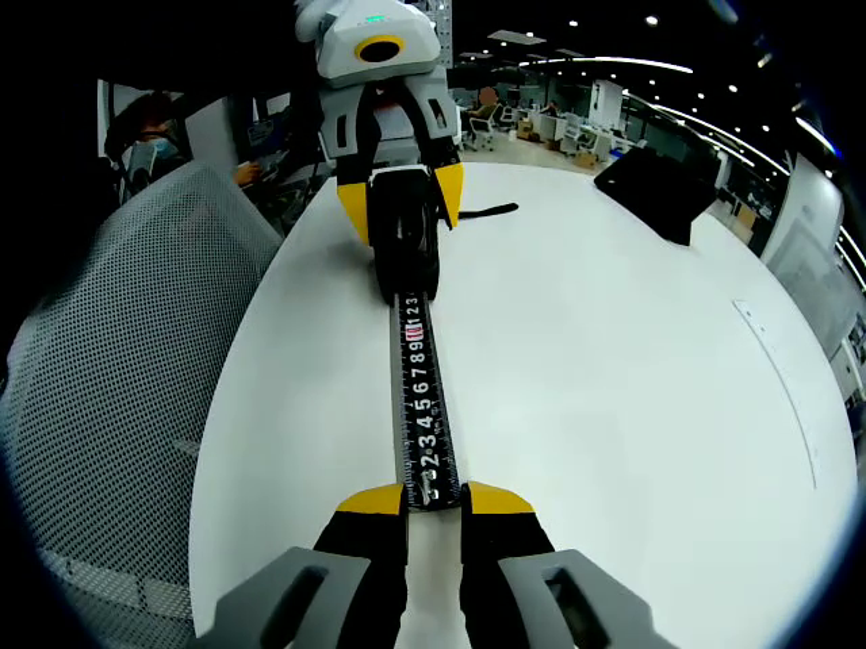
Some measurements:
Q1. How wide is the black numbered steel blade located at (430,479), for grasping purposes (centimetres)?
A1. About 2 cm across.

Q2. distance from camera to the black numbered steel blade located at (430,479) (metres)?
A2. Roughly 0.11 m from the viewpoint.

